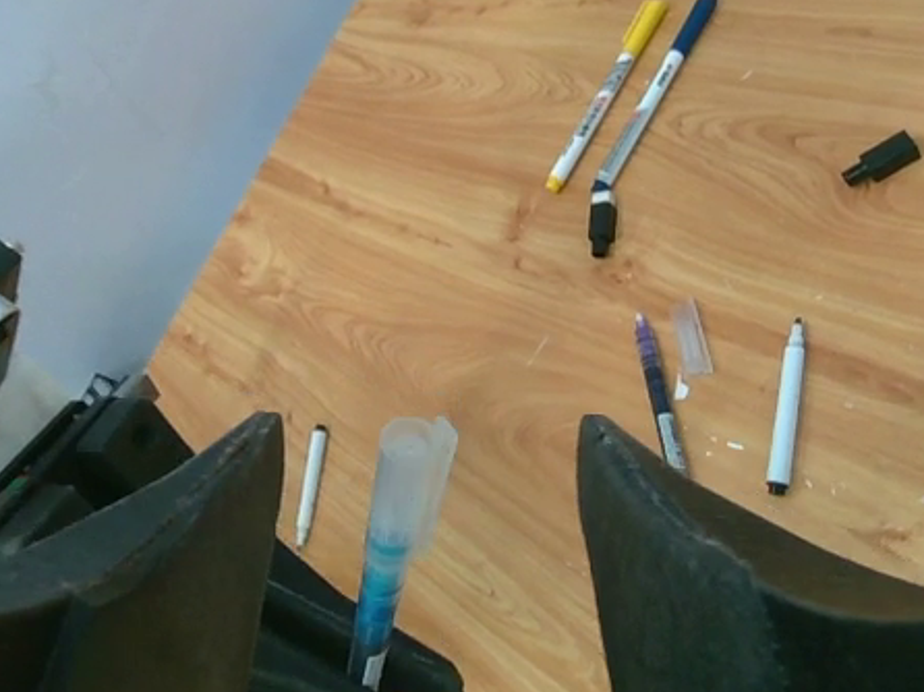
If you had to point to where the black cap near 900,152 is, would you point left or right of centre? Right
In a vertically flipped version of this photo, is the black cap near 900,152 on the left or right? Right
